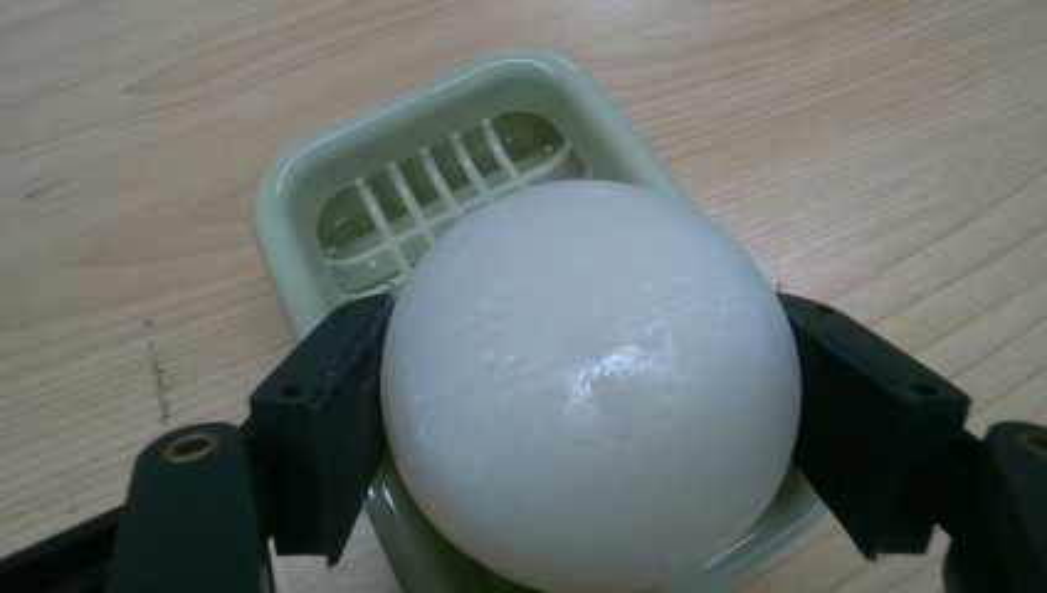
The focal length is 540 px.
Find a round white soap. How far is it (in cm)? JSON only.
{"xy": [591, 366], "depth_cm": 6.8}
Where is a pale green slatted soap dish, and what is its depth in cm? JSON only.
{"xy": [509, 124], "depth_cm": 13.8}
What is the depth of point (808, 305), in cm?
8.9
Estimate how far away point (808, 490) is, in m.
0.084
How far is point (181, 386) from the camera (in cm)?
13.5
